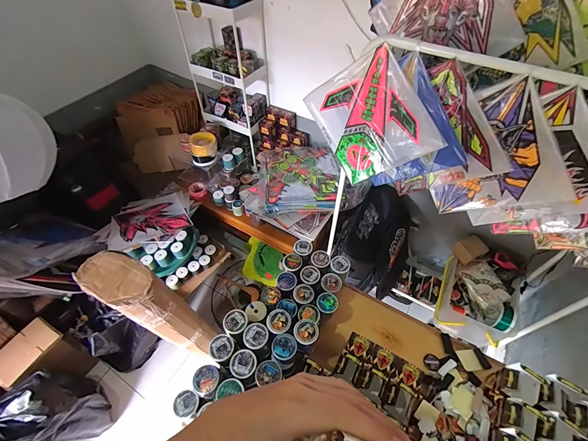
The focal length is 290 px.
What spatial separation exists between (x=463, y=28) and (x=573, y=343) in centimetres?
118.4

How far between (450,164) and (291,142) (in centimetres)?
89.3

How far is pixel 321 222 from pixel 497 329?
35.35 inches

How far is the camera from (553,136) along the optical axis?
660 millimetres

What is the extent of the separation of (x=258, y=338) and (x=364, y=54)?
2.539ft

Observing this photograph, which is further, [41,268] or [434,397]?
[41,268]

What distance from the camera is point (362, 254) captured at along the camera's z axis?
1316 mm

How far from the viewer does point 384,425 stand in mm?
212

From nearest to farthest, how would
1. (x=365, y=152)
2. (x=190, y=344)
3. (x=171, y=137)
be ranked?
(x=365, y=152) < (x=190, y=344) < (x=171, y=137)

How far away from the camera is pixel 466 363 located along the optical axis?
2.448ft

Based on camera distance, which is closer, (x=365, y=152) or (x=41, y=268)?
(x=365, y=152)

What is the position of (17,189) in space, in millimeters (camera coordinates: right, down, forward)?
(-1020, -113, 1053)

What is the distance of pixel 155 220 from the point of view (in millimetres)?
1396

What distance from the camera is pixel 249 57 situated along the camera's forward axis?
1315mm

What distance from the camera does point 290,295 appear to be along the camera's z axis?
762 mm

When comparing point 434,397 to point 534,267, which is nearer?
point 434,397

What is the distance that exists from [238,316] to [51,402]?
965 mm

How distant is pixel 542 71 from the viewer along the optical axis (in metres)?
0.765

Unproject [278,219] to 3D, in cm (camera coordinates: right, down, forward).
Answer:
(-6.9, -0.4, 129.2)

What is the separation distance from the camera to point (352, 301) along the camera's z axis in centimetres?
86.3

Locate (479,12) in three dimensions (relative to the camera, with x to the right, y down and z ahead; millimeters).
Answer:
(516, -577, 793)

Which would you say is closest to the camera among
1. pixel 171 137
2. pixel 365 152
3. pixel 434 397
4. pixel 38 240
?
pixel 434 397

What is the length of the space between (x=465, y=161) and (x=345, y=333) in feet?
1.933
